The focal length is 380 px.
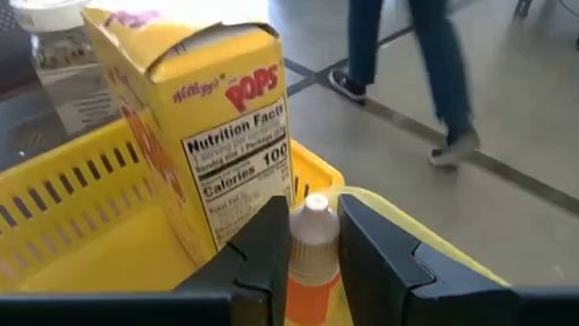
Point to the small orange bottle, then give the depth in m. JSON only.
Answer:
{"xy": [312, 264], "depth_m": 0.100}

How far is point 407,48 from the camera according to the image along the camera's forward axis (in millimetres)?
2157

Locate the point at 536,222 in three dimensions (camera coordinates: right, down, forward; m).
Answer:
(0.806, 0.195, 1.241)

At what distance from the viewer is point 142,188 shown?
213mm

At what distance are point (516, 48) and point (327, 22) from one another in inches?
44.22

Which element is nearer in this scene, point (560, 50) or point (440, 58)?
point (440, 58)

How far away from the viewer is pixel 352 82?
66.86 inches

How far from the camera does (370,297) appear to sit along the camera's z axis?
81mm

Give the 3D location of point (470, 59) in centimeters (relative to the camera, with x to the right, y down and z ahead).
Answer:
(97.4, -55.6, 202.1)

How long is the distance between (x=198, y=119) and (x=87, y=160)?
112mm

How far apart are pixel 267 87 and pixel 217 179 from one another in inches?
1.33

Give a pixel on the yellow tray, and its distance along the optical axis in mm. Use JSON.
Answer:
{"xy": [42, 212], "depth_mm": 184}

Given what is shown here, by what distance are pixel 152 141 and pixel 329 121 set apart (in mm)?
1589

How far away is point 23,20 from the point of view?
17.9 centimetres

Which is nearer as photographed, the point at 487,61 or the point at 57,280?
the point at 57,280

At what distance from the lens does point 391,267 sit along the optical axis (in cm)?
6.9

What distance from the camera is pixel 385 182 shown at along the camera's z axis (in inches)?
55.30

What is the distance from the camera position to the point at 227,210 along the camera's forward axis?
13.3cm
